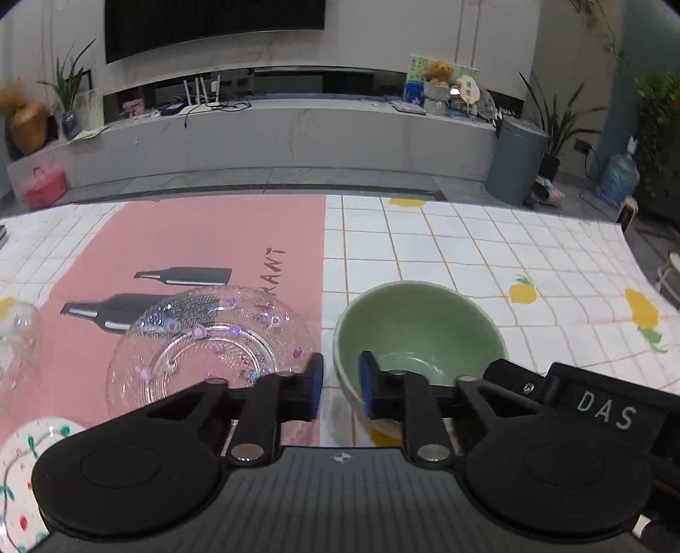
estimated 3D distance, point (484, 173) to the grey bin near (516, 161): 0.24 m
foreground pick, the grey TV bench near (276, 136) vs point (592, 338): point (592, 338)
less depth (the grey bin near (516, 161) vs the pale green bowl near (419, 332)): the pale green bowl
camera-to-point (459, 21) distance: 1.11 m
